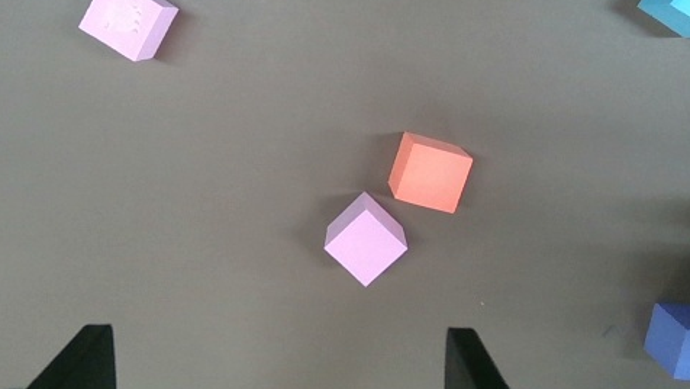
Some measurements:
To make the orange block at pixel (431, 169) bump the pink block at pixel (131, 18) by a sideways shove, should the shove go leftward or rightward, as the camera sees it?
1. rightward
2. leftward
2.
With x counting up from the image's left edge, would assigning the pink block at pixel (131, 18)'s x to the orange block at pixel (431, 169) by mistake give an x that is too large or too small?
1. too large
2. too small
2.
